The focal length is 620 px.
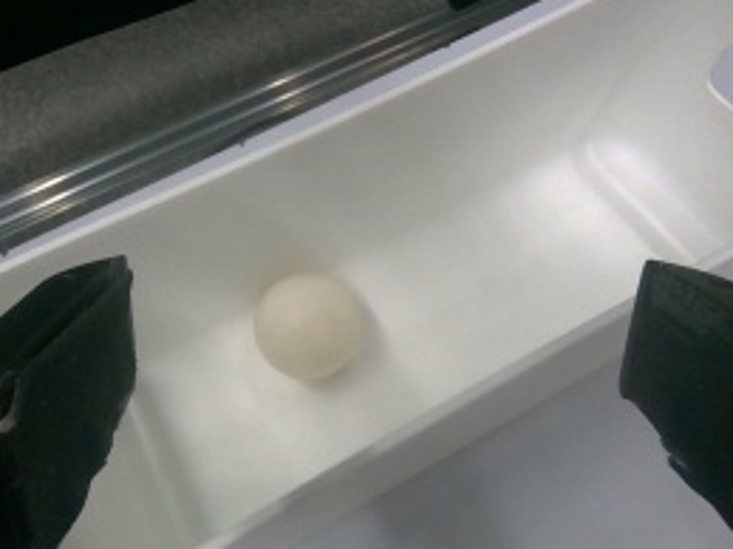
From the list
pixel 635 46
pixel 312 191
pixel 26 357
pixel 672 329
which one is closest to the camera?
pixel 26 357

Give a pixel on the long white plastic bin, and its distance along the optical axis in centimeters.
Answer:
(510, 91), 23.3 centimeters

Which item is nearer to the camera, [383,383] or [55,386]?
[55,386]

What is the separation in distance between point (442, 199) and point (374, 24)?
3.566ft

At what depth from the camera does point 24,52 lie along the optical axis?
3.726 feet

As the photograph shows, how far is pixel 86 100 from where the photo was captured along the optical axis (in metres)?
1.148

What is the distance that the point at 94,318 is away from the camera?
7.5cm

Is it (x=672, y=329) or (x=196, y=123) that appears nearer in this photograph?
(x=672, y=329)

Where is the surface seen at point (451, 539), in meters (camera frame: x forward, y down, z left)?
(0.222, 0.093, -0.029)

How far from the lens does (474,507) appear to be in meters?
0.226

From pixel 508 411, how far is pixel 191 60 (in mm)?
1165

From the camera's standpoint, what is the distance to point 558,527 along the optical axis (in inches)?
8.79

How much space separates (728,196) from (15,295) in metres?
0.260

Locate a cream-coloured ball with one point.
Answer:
(307, 326)

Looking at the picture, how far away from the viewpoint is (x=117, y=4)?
1.163 meters

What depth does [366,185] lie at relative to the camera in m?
0.230

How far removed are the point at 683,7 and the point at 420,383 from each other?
0.169 meters

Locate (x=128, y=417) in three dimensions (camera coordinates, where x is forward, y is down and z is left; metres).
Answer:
(0.232, 0.055, 0.092)

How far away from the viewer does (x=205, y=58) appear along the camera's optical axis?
119.9 cm
